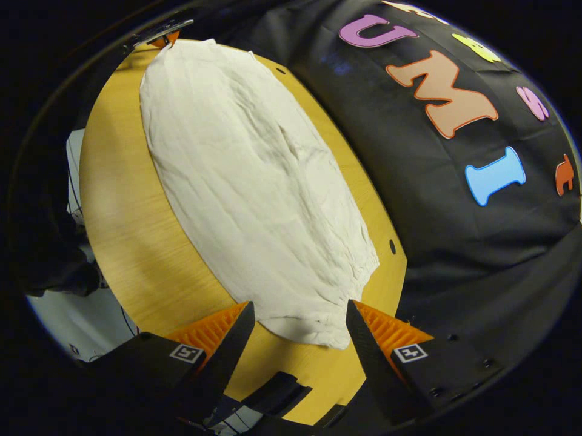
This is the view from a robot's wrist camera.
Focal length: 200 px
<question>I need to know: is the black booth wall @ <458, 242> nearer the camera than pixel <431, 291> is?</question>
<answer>yes</answer>
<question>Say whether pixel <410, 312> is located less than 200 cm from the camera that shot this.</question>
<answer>yes</answer>
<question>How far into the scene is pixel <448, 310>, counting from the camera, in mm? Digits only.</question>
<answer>541</answer>
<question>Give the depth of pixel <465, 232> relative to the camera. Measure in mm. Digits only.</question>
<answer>537</answer>
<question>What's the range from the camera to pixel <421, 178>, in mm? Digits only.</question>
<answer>579</answer>
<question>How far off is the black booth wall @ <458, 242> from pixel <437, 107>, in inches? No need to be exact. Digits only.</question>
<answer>24</answer>
